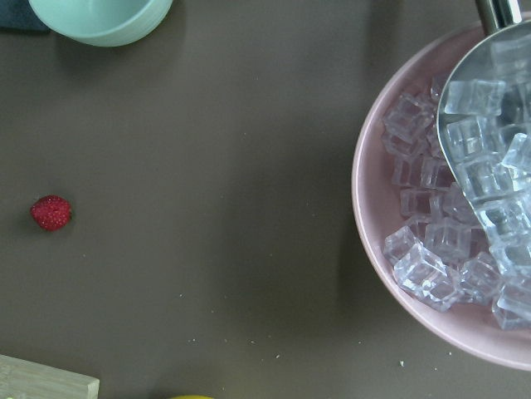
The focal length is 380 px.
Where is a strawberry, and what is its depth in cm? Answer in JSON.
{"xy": [51, 211], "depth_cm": 34.0}
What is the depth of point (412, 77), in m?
0.244
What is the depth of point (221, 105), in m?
0.349
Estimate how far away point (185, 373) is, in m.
0.331
